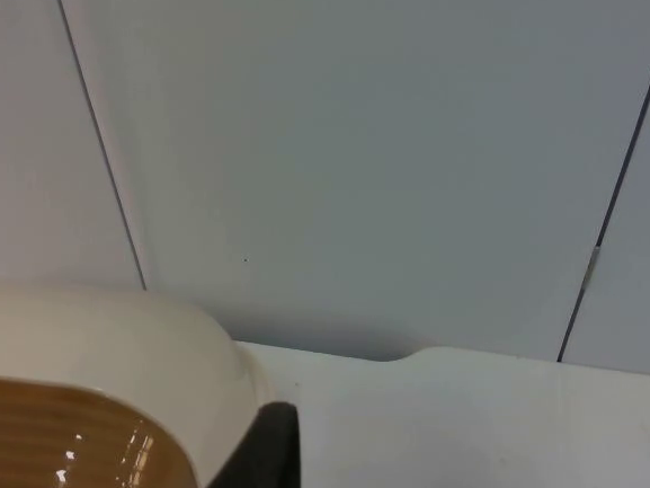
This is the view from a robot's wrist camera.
Q: depth of pixel <98, 43>
(Unit: inches) Leave out the unit.
A: 19.6
Q: What is the Euclidean distance between pixel <98, 43> and pixel <455, 453>? (Unit: inches) Leave out the unit.
A: 16.5
Q: What's the z-distance of pixel <242, 471> from the camera? (Unit: inches) Leave out the unit.
A: 3.5
